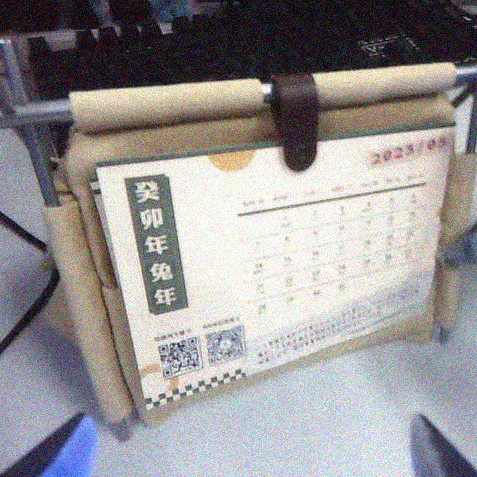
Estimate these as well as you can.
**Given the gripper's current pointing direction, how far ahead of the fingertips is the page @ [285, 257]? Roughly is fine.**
0.11 m

